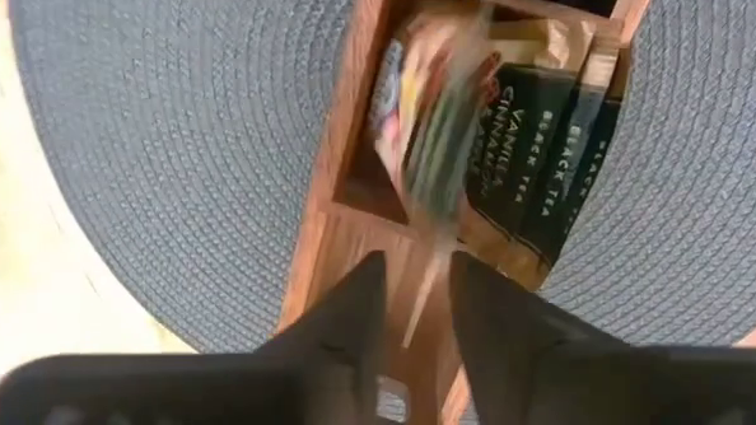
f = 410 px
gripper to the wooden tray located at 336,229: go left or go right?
The wooden tray located at 336,229? left.
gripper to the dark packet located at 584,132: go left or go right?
The dark packet located at 584,132? right.
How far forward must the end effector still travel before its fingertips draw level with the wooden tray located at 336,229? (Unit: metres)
About 0.050 metres along the axis.
